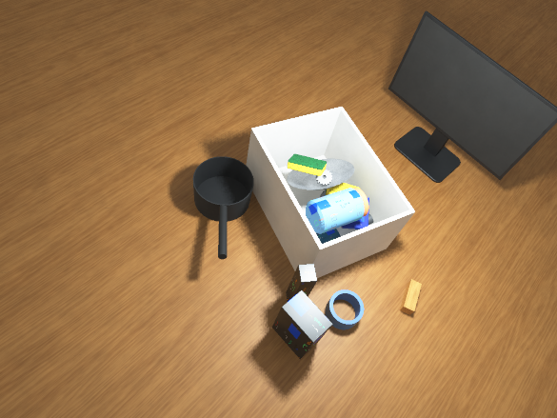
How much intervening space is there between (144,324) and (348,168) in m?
0.70

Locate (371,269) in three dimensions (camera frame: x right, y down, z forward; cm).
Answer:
(27.8, 18.1, 128.0)

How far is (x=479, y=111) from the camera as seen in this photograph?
1.32 metres

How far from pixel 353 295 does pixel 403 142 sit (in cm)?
67.0

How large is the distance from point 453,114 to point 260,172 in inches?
26.48

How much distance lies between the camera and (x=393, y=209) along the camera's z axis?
1211 mm

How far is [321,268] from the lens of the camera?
1172mm

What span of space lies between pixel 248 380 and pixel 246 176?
1.883ft

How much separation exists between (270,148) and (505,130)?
717 millimetres

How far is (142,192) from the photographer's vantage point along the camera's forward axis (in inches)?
51.28

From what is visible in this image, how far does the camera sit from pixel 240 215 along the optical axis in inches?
51.27

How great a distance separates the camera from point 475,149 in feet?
4.58

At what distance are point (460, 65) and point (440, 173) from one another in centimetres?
38.8

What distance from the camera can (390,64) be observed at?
181.4 cm

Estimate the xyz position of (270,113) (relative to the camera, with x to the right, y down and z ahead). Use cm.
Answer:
(-2.6, -33.7, 155.1)

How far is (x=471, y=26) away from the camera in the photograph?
2.08 m

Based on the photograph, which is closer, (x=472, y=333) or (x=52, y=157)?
(x=472, y=333)

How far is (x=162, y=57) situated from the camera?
1612 millimetres

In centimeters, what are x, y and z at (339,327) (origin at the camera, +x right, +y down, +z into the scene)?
(16.4, 31.6, 115.7)
